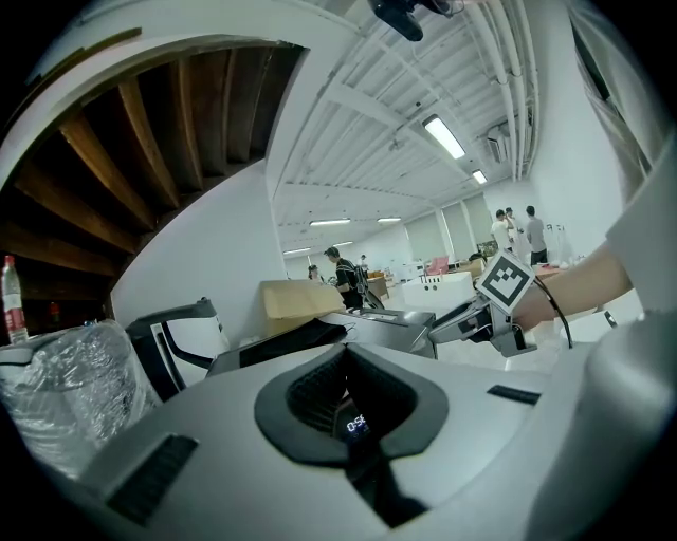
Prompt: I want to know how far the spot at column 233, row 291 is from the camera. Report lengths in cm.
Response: The spot at column 233, row 291 sits about 127.7 centimetres away.

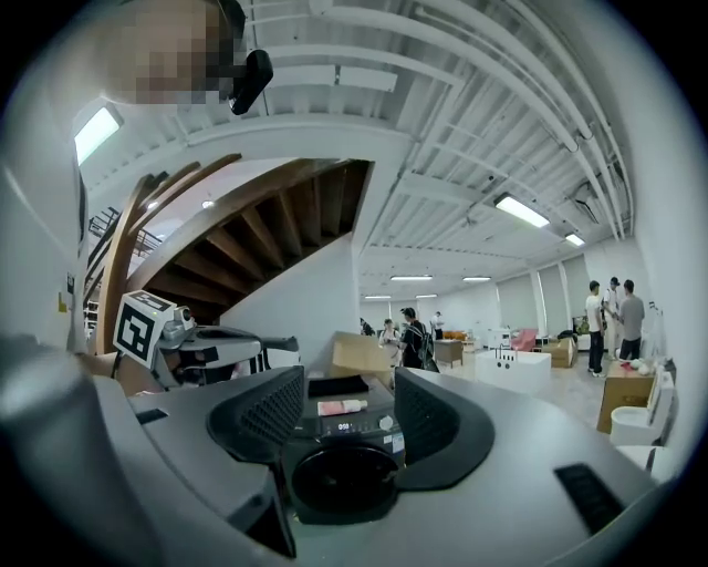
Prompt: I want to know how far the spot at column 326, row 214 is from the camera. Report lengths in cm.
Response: The spot at column 326, row 214 sits about 169.2 centimetres away.

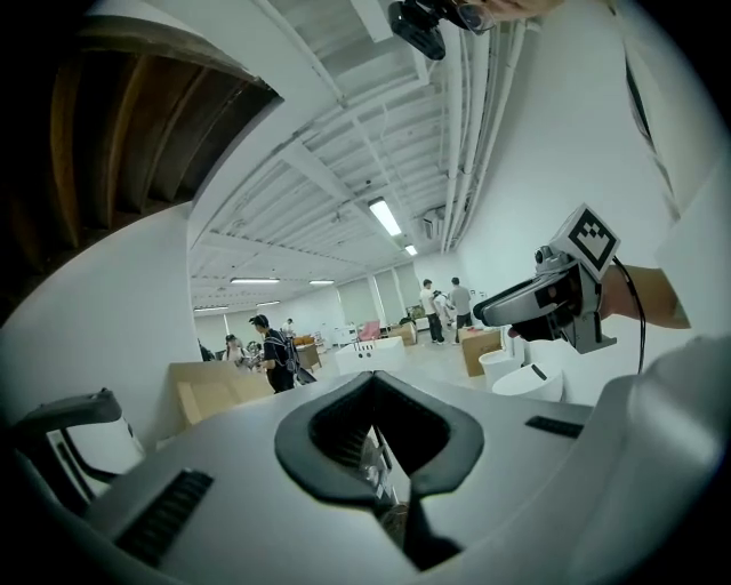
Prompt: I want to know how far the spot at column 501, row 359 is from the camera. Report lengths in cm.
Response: The spot at column 501, row 359 sits about 177.8 centimetres away.

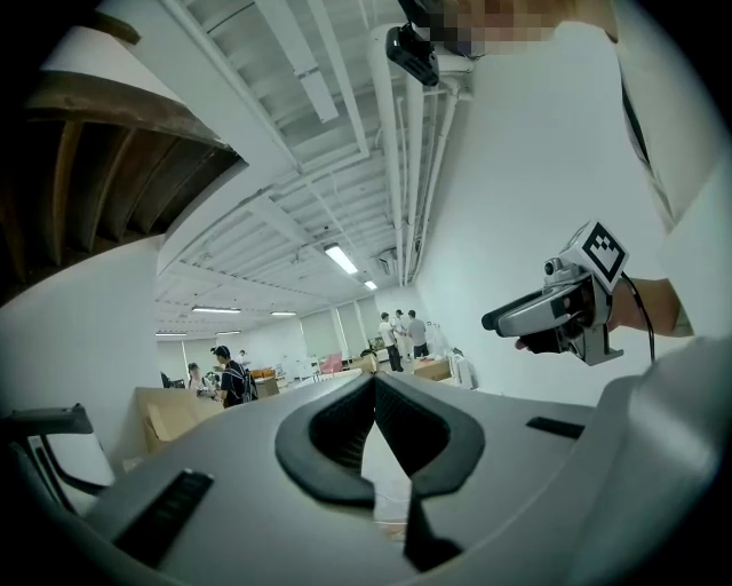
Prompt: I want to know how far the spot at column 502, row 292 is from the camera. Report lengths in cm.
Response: The spot at column 502, row 292 sits about 110.0 centimetres away.

